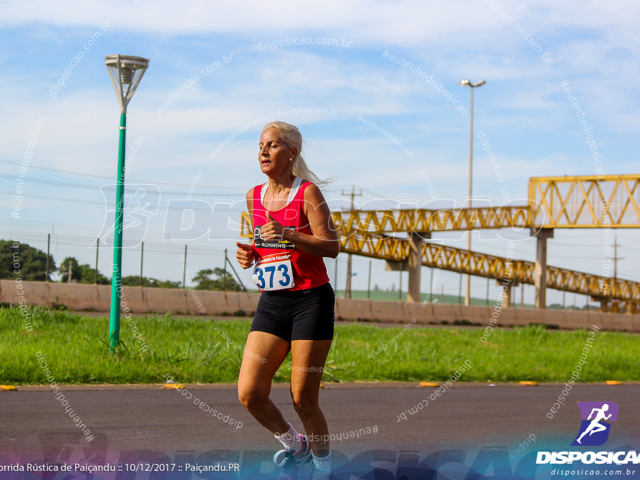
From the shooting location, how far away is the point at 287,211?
472cm

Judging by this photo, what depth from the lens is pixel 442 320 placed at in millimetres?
28547

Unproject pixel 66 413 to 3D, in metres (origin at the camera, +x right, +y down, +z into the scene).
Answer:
(-2.38, 1.63, 7.41)

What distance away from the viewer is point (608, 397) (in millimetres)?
10971

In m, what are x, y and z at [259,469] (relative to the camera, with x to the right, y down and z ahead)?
(-0.40, 1.53, 5.25)

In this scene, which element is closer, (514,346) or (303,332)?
(303,332)

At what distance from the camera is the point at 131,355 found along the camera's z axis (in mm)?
10685

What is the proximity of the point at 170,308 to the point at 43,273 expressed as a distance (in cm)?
341

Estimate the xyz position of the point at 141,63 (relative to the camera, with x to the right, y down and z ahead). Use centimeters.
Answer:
(-244, -242, 1081)

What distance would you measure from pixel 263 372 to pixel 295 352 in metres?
0.23

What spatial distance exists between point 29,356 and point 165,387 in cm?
186

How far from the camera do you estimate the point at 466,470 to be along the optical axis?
17.8ft

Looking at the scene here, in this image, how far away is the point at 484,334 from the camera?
67.5 ft

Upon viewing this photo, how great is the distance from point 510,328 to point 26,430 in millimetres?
24395

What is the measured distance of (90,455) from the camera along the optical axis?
5.55m

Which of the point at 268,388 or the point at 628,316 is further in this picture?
the point at 628,316

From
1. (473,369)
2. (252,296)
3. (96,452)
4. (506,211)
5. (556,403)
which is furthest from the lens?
(506,211)

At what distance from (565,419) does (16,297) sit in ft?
45.7

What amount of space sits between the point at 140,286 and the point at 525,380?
41.4ft

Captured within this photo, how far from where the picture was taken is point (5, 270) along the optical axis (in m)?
19.7

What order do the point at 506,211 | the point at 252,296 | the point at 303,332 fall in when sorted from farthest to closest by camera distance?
1. the point at 506,211
2. the point at 252,296
3. the point at 303,332

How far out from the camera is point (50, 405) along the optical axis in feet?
25.9

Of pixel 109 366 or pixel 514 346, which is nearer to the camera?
pixel 109 366
